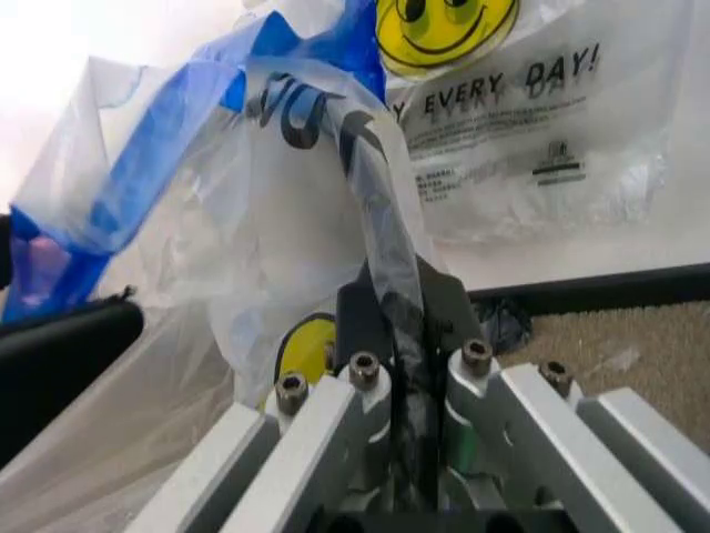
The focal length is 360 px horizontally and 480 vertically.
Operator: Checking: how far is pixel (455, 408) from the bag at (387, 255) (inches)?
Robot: approx 1.5in
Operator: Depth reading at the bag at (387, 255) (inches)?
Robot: Its depth is about 4.3in.
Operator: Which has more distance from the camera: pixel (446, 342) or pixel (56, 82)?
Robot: It would be pixel (56, 82).
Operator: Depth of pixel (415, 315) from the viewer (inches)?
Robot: It's about 4.1in away.
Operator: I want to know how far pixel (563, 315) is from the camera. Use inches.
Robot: I'd estimate 20.3in.
